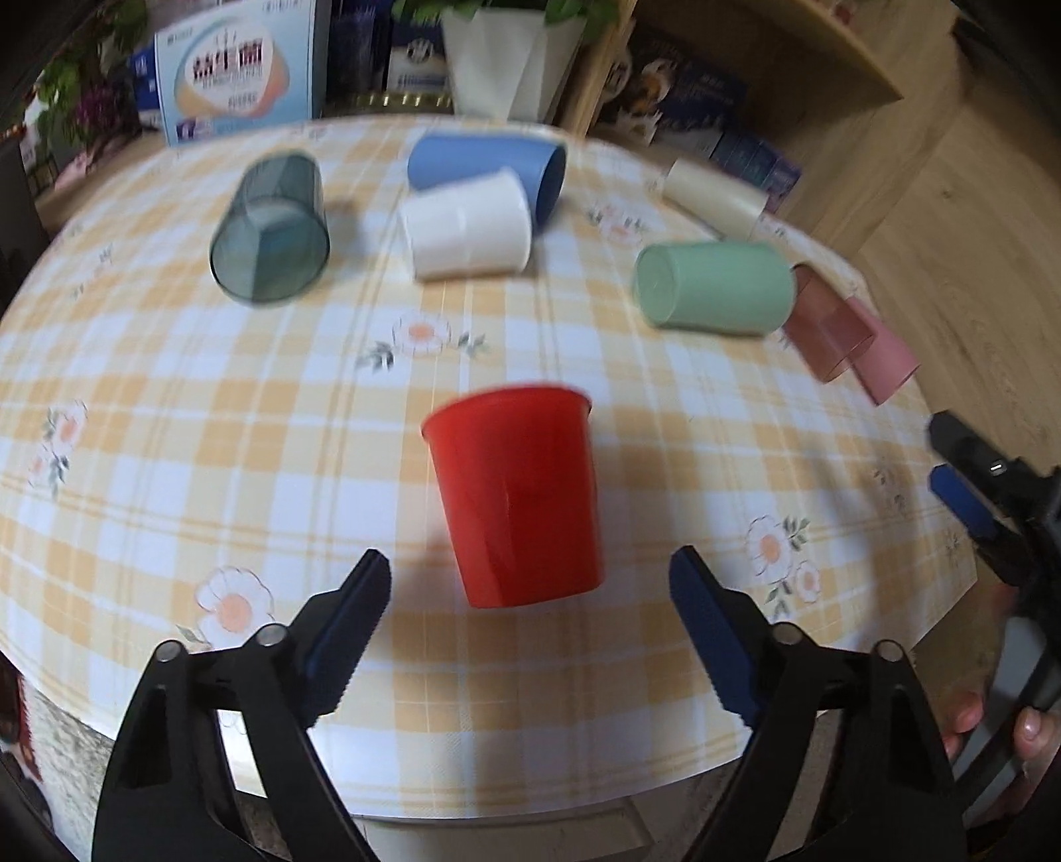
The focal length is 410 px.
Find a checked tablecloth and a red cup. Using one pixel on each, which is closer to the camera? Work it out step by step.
Checked tablecloth: pixel (199, 465), depth ≈ 14.5 cm
Red cup: pixel (516, 494), depth ≈ 12.4 cm
Comparison: 12.4 < 14.5
Answer: red cup
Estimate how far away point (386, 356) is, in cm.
19.7
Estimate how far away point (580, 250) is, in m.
0.28
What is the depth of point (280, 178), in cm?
16.0
